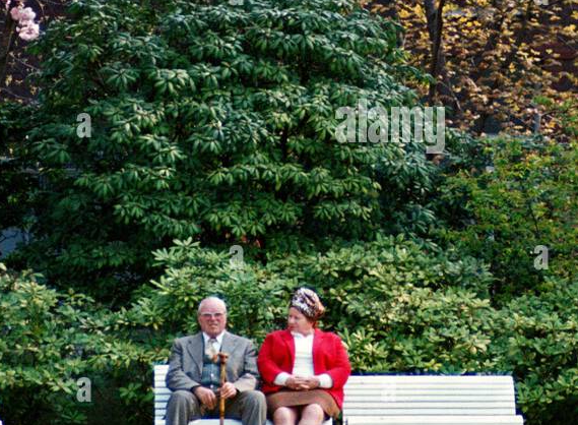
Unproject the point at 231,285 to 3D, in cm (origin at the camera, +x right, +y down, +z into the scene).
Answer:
(-47, 59, 1412)

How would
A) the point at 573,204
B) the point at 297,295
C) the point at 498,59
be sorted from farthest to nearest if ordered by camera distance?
1. the point at 498,59
2. the point at 573,204
3. the point at 297,295

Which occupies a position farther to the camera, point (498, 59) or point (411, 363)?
point (498, 59)

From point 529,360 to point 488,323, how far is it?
566mm

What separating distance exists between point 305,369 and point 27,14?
17.4 ft

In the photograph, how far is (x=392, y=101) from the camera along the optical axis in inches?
637

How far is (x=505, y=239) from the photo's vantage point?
15.8 meters

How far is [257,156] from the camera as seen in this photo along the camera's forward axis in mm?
15419

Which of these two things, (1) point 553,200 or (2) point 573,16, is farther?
(2) point 573,16

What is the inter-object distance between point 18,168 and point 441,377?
585 cm

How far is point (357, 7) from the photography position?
17.3m

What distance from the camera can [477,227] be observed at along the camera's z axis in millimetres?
15760

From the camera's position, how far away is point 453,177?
16.3 meters

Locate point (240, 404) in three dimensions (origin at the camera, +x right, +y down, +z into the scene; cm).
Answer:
(-35, 140, 1264)

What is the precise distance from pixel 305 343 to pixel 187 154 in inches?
121

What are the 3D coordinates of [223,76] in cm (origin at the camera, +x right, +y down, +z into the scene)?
(-60, -125, 1581)

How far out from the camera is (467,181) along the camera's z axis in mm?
16098

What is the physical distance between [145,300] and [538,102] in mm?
4396

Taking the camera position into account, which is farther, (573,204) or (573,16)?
(573,16)

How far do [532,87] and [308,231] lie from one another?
8433 mm

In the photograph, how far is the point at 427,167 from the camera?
53.9 feet

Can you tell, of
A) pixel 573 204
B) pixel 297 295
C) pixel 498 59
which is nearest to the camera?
pixel 297 295

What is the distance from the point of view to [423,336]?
46.3 feet
